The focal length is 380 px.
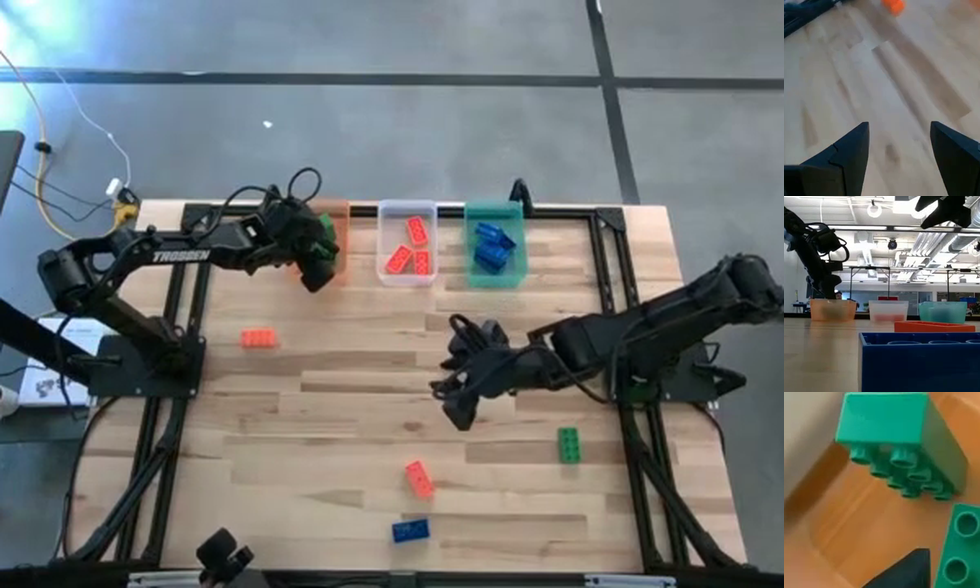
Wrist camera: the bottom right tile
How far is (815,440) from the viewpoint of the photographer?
7.61 inches

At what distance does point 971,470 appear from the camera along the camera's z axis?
17.9 centimetres

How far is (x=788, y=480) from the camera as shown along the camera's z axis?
0.644 ft

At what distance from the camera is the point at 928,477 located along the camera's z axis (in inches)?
5.67

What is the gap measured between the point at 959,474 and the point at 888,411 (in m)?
0.053

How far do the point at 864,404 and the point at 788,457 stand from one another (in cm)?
6.7

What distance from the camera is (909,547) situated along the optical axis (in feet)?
0.593

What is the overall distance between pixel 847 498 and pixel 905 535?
0.039 m

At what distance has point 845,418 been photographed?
13.7 cm

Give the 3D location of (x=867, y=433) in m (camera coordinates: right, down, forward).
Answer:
(-0.004, -0.019, 0.131)

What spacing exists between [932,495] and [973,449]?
0.099ft

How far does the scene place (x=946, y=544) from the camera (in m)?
0.127

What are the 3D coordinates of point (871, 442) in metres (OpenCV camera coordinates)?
(-0.003, -0.016, 0.131)

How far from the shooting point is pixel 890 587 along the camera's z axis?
3.12 inches

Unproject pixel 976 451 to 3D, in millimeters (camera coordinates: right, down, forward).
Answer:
(46, -19, 180)

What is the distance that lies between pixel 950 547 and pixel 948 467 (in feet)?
0.127

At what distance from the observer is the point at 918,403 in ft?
0.412

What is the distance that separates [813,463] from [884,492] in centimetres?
3.8
